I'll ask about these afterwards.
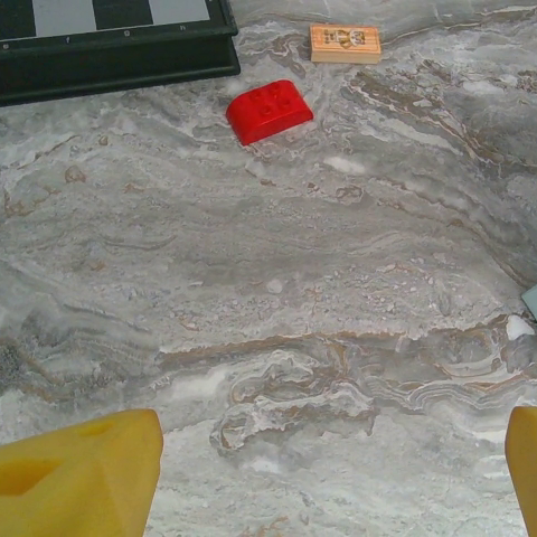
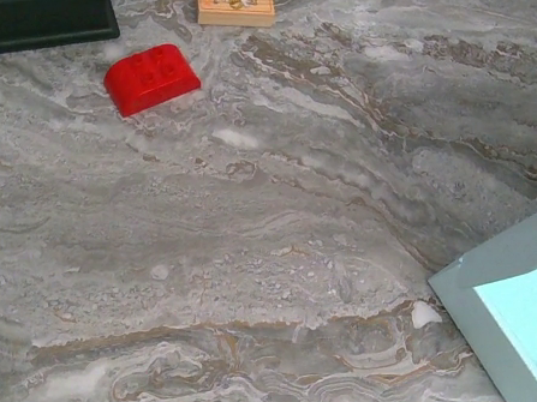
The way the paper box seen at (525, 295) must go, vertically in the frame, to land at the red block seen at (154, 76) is up.
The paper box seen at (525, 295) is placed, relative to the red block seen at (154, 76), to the right in this shot.
